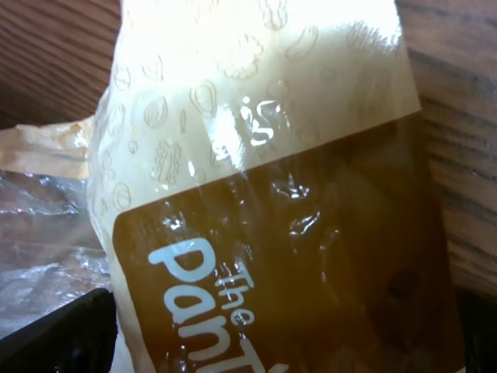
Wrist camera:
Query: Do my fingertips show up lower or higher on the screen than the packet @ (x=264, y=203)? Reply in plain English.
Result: The fingertips are lower in the photo.
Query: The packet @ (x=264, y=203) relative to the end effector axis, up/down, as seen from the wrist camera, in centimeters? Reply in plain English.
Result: Just 3.4 centimeters up.
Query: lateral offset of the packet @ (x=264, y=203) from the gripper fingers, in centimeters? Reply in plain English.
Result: My estimate is 0.6 centimeters to the left.
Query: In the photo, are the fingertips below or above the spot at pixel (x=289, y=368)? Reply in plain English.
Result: In the photo, the fingertips are above the spot at pixel (x=289, y=368).
